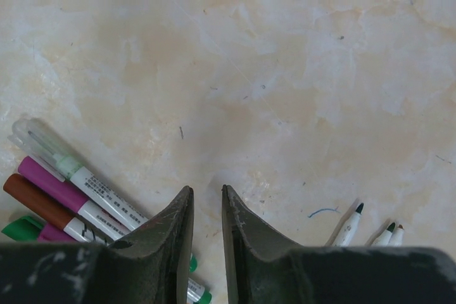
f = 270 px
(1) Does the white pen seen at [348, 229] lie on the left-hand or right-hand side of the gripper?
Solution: right
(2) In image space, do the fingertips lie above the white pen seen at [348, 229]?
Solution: yes
